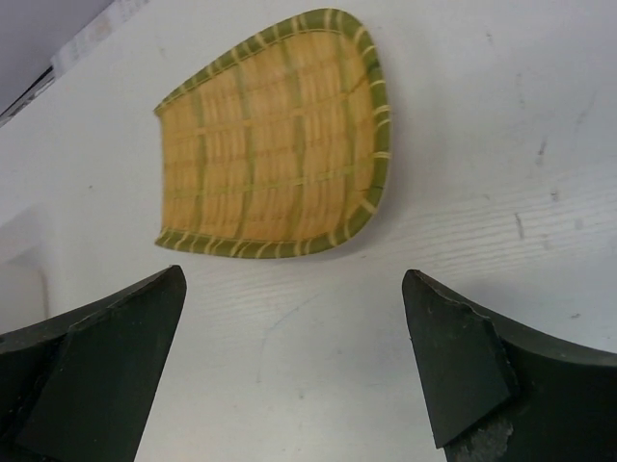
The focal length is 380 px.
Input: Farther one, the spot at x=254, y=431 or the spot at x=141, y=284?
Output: the spot at x=254, y=431
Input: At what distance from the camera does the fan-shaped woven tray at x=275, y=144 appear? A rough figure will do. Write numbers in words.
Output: two hundred ninety-one millimetres
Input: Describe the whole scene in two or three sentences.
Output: A fan-shaped woven tray in yellowish tan with a green rim lies on a white, scuffed surface. Two dark gripper fingers reach in from the bottom left and bottom right corners. Part of a pale object shows at the left edge, and there is a grey area in the top left corner.
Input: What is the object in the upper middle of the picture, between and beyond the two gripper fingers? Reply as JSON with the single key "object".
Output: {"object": "woven tray"}
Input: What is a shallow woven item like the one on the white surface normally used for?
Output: It is normally used for holding or serving small items such as food.
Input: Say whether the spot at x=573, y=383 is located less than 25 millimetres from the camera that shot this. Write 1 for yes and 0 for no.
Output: 0
